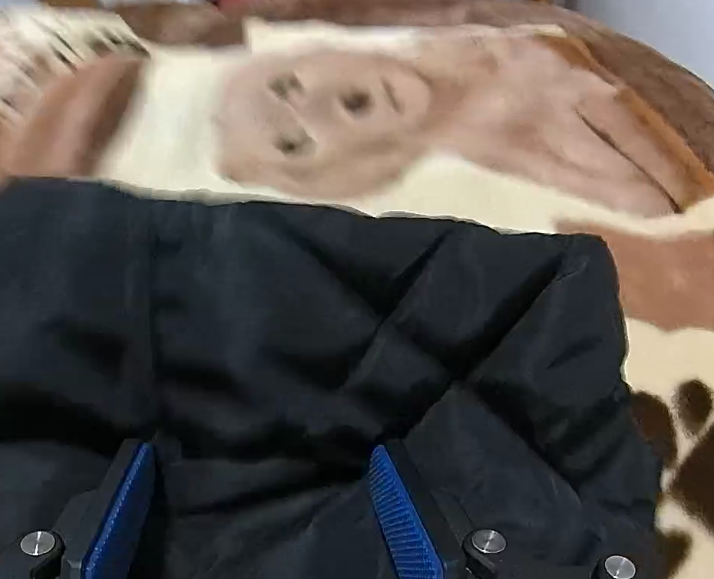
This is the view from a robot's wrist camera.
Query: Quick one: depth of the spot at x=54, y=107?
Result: Estimated at 48.4 cm.
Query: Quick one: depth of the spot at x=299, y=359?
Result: Estimated at 12.1 cm.
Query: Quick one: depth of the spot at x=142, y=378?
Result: Estimated at 11.5 cm.
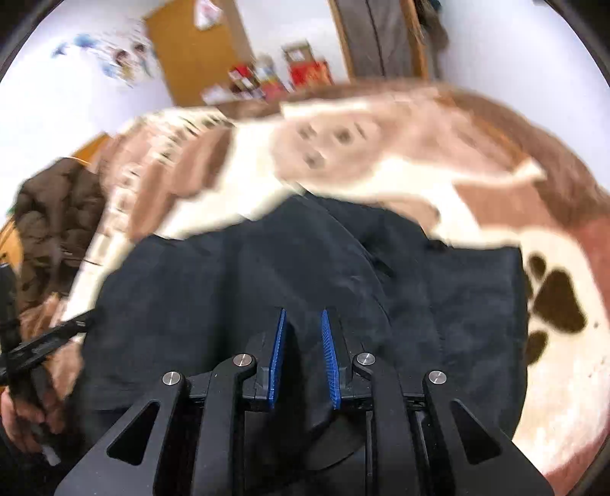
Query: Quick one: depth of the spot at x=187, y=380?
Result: Estimated at 6.5 cm.
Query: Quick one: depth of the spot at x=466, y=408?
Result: Estimated at 4.5 cm.
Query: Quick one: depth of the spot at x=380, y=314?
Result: Estimated at 10.9 cm.
